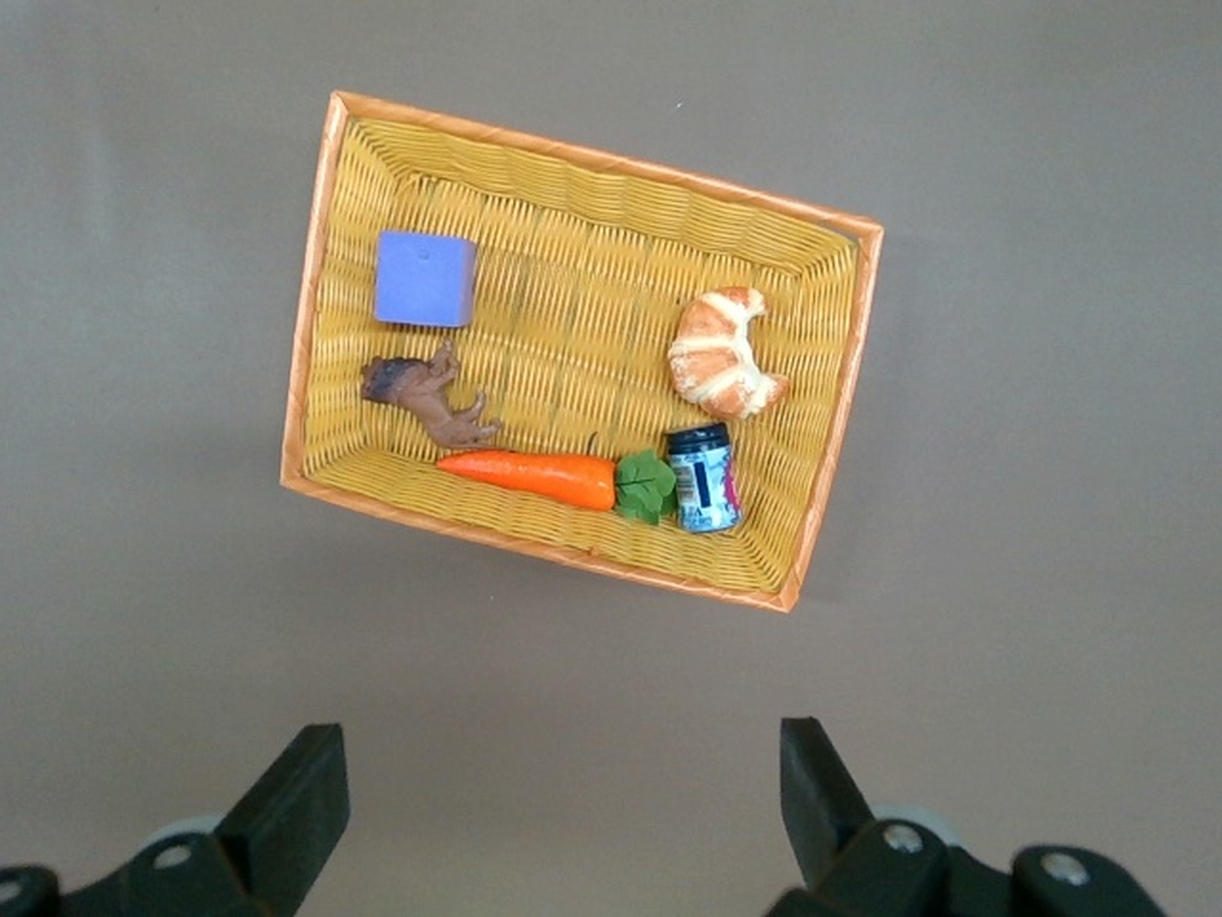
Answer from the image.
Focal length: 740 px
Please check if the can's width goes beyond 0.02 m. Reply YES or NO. YES
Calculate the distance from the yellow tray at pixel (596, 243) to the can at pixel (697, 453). 0.178 m
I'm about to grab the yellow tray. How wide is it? 0.390 m
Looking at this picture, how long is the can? 0.076 m
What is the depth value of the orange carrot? 0.563 m
